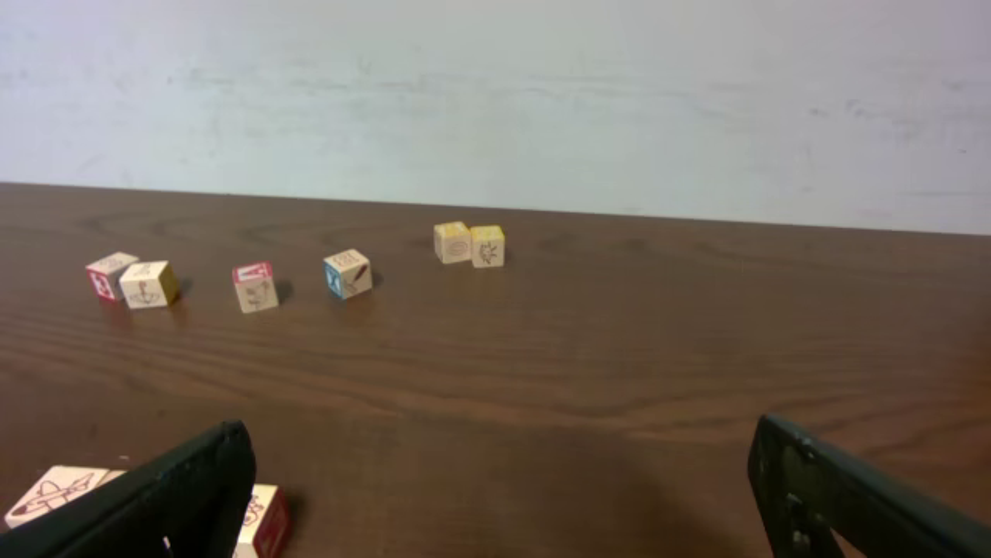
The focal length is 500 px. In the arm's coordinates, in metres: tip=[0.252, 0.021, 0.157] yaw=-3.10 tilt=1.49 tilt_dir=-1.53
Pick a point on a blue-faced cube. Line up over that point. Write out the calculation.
Blue-faced cube: at (346, 265)
Where the gripper would land: below the image
Error right in the image ≈ -0.125 m
Error up in the image ≈ 0.308 m
Image right, in the arm's axes = (cos(yaw), sin(yaw)) = (cos(-3.10), sin(-3.10)) = (-0.999, -0.042)
Image up, in the arm's axes = (-sin(yaw), cos(yaw)) = (0.042, -0.999)
Move = error right × image right + error up × image up = -0.125 × (-0.999, -0.042) + 0.308 × (0.042, -0.999) = (0.138, -0.302) m
New position = tip + move = (0.252, 0.021) + (0.138, -0.302) = (0.390, -0.281) m
Length of the move = √(0.138² + (-0.302)²) = 0.332 m
Lined up before moving (within 0.02 m)? 0.332 ≥ 0.02, so no
